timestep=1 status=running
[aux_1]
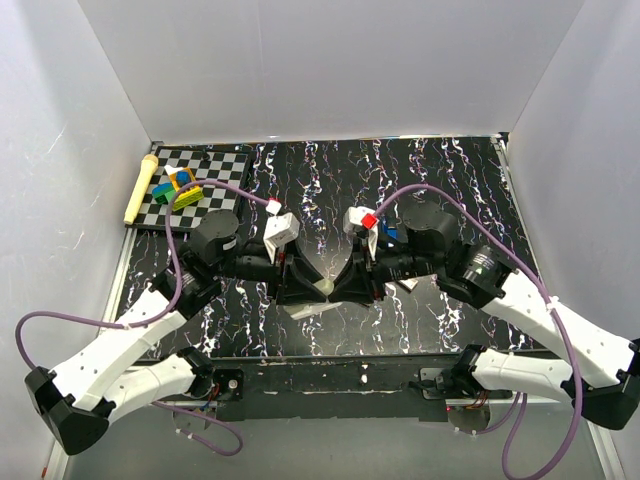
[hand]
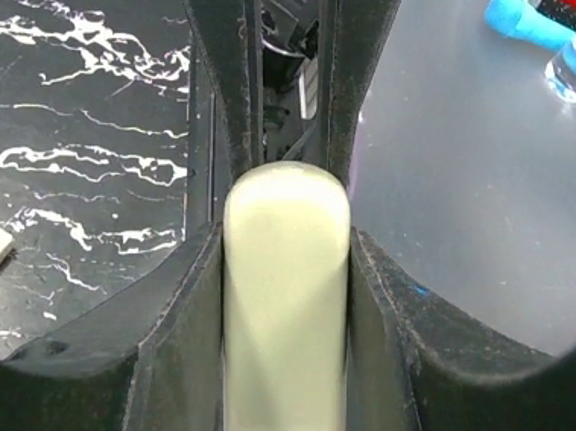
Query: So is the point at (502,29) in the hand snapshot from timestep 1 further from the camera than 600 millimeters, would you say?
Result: Yes.
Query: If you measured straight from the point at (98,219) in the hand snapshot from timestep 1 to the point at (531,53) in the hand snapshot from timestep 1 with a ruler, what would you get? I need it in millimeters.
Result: 576 millimeters.
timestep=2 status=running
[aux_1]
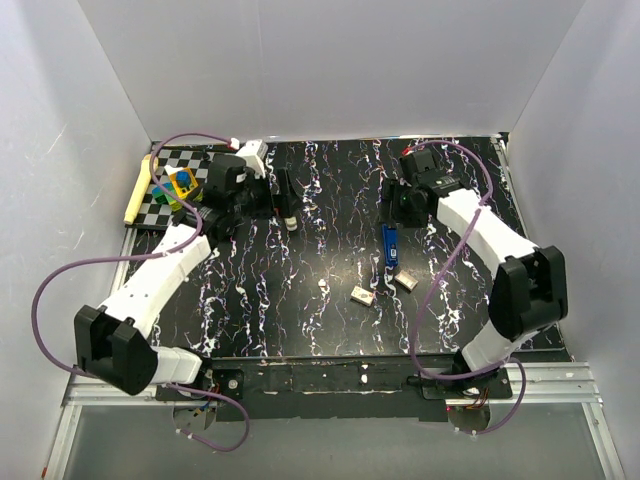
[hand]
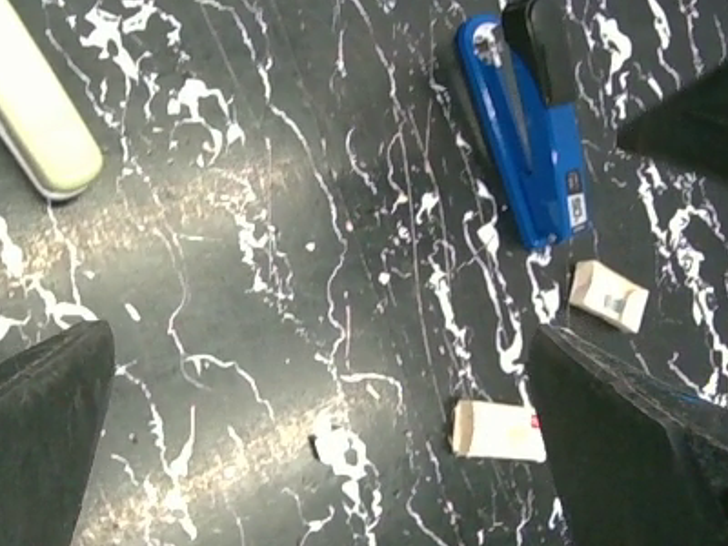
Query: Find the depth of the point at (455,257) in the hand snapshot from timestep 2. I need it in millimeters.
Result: 439 millimeters.
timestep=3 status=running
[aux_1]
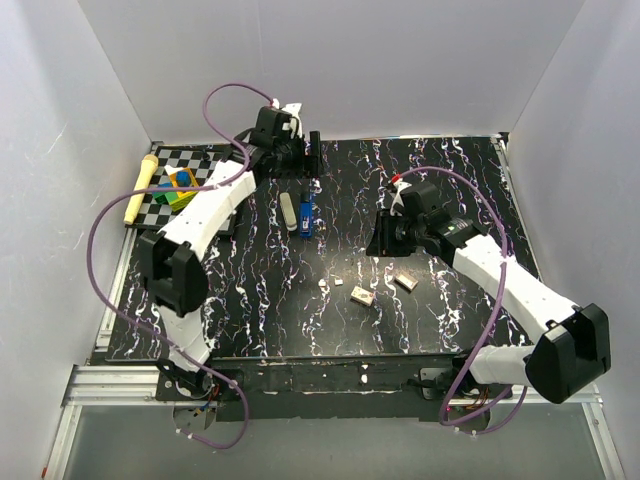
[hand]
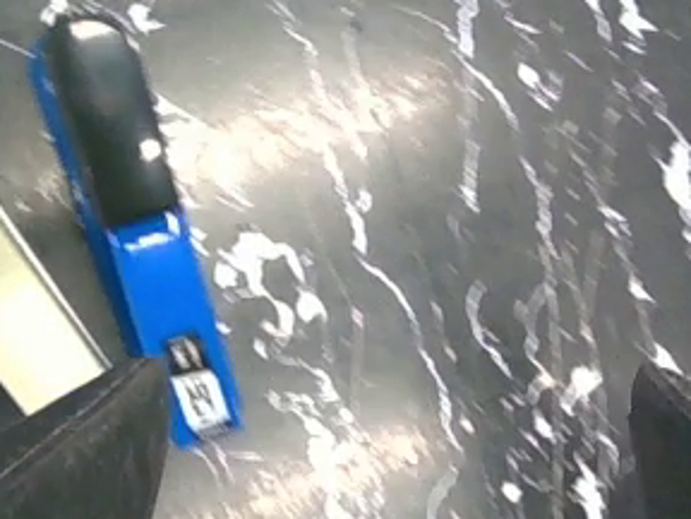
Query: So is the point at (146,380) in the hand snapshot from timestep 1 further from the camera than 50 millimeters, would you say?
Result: Yes.
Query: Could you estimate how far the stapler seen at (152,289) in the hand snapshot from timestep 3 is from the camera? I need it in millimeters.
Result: 303 millimeters.
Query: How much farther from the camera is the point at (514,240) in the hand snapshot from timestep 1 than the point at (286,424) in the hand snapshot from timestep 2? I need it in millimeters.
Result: 211 millimeters.
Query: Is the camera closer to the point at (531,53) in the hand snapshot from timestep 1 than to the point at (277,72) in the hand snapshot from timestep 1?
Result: No.
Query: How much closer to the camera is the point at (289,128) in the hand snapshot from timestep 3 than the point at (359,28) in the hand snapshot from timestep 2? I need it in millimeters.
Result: 59 millimeters.
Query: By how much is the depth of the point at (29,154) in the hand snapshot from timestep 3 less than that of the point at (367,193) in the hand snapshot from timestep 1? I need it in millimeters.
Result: 216 millimeters.
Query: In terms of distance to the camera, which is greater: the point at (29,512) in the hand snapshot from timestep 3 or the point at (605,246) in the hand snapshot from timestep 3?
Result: The point at (605,246) in the hand snapshot from timestep 3.
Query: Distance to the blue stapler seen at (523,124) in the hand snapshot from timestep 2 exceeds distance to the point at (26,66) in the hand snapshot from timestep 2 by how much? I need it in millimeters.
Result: 151 millimeters.
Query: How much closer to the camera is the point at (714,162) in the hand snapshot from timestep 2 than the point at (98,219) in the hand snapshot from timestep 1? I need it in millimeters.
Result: 151 millimeters.
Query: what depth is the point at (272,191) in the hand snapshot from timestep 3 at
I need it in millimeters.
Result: 359 millimeters.
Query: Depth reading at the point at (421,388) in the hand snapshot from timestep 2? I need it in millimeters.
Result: 421 millimeters.
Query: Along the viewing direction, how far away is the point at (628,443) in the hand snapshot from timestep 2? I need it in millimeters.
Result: 103 millimeters.
